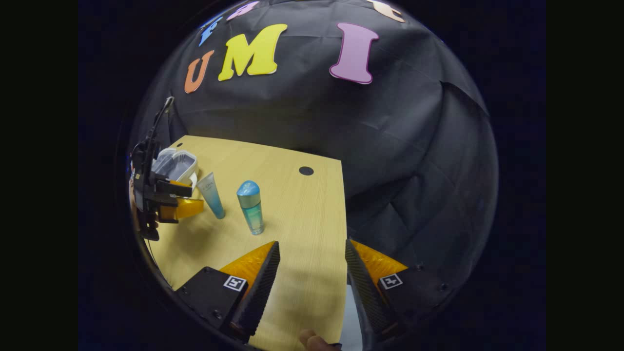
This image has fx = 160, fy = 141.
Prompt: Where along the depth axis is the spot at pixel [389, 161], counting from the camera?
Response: 658 mm

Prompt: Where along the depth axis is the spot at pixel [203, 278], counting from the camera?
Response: 66 mm

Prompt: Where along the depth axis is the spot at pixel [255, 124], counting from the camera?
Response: 636 mm

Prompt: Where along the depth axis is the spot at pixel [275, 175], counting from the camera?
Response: 533 mm

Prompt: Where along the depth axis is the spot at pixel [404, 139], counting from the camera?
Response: 567 mm

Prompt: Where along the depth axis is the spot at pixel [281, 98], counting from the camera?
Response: 533 mm

